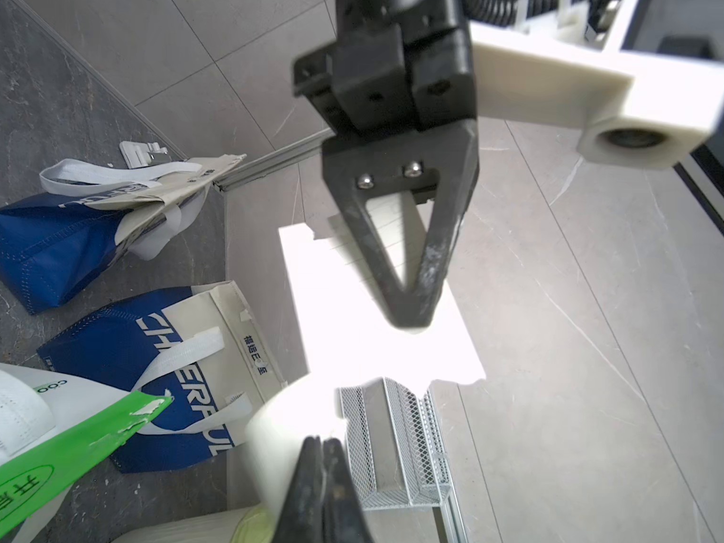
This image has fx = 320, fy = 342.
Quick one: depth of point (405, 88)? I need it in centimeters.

about 11.6 cm

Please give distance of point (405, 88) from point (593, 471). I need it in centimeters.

about 61.7 cm

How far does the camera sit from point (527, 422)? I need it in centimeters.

about 55.4 cm

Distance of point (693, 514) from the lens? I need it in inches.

about 18.9 in

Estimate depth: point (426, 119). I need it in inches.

about 5.0 in

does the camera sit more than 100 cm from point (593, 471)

no

